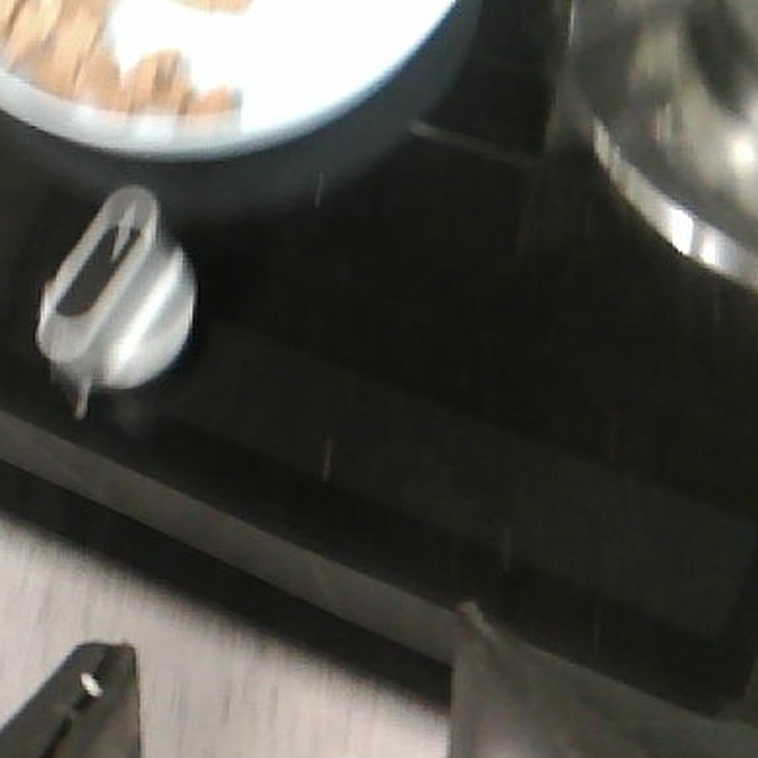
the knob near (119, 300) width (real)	4.7cm
